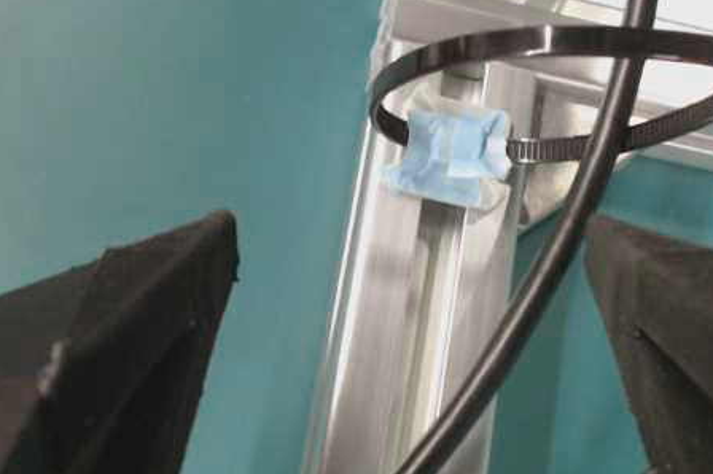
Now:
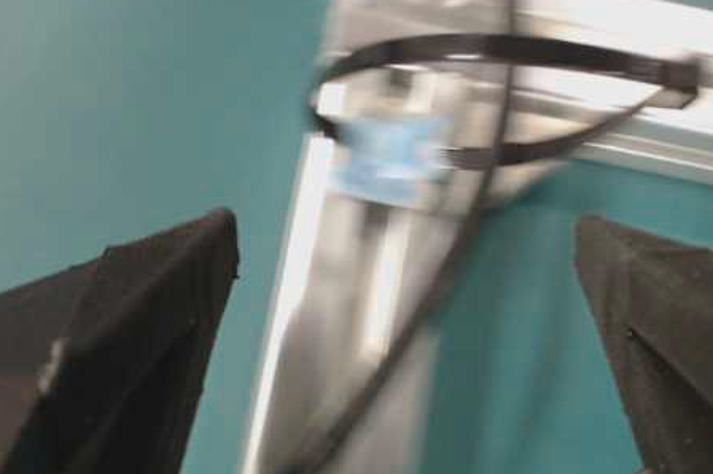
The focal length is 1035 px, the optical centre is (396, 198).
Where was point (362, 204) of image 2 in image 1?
[424, 204]
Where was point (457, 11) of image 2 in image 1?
[526, 1]
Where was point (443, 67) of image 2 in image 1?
[511, 60]
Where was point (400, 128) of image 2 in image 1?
[468, 123]
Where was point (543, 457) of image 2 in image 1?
[607, 467]
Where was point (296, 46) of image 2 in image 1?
[354, 37]
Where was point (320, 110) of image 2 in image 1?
[385, 104]
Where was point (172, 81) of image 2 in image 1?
[227, 72]
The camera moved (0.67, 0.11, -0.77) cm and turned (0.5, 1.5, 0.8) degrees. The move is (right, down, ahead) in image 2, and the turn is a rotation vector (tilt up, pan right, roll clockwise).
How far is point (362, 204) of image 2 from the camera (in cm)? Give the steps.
Same point in image 1: (424, 204)
Lens distortion: small
With the camera's turn undone = (424, 204) rotated by (-0.5, -1.5, -0.8) degrees = (397, 213)
Disparity in x = 397 − 362 = 35 px
Pixels from centre = 397 − 396 = 1 px
Depth = (focal length × move right − pixels from centre × move ahead) / disparity = (1035 × 0.67 − 1 × (-0.77)) / 35 = (693.45 − (-0.77)) / 35 = 694.22 / 35 = 19.8 cm
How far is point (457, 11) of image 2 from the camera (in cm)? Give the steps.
Same point in image 1: (526, 1)
Lens distortion: small
With the camera's turn undone = (526, 1) rotated by (-0.5, -1.5, -0.8) degrees = (496, 9)
Disparity in x = 496 − 457 = 39 px
Pixels from centre = 496 − 396 = 100 px
Depth = (focal length × move right − pixels from centre × move ahead) / disparity = (1035 × 0.67 − 100 × (-0.77)) / 39 = (693.45 − (-77)) / 39 = 770.45 / 39 = 19.8 cm
